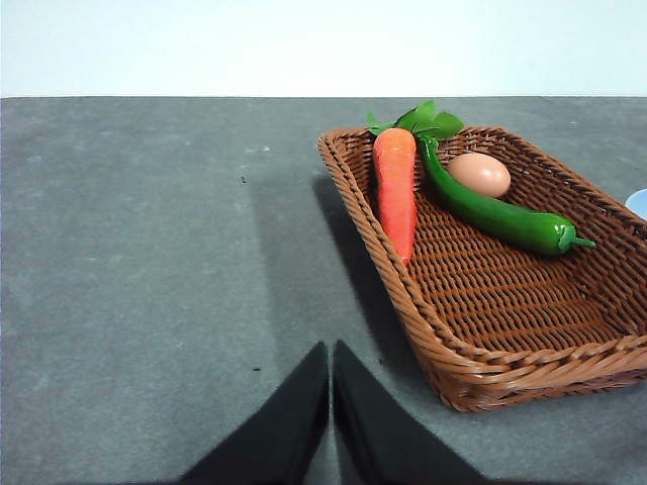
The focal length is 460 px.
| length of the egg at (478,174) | 2 inches. |
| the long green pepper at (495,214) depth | 15 inches. |
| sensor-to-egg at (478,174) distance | 16 inches. |
